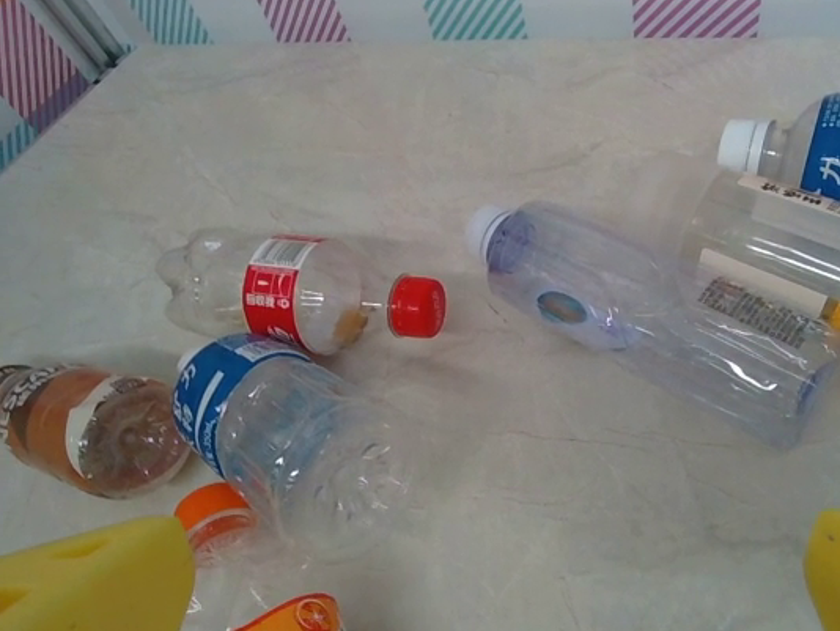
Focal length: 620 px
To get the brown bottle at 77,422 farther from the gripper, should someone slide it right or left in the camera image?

left

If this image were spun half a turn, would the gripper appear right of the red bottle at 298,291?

no

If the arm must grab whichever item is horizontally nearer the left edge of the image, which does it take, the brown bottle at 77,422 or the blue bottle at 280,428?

the brown bottle

